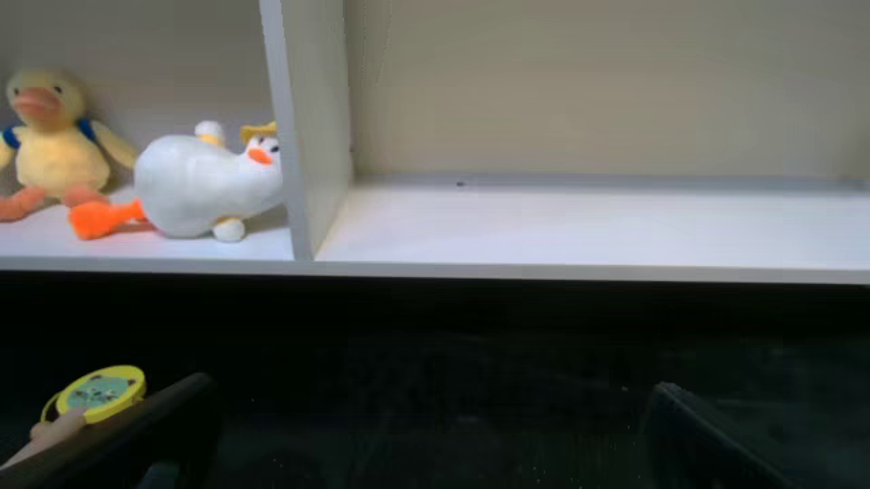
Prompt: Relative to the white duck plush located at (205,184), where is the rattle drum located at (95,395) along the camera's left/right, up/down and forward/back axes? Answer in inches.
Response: Left 2.7 inches, then down 5.6 inches, then back 0.3 inches.

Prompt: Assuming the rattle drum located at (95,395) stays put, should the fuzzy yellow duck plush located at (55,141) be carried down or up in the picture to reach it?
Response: Down.

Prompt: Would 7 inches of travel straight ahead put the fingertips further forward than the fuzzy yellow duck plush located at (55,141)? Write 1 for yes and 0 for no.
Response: 0

